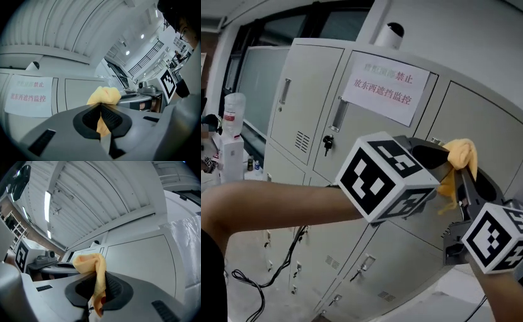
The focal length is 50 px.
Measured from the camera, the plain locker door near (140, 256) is 0.14 m away.
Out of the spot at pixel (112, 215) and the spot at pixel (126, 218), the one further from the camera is the spot at pixel (112, 215).
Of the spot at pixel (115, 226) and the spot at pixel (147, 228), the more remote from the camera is the spot at pixel (115, 226).
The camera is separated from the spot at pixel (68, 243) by 3.66 m.
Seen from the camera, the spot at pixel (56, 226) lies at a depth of 2.30 m.
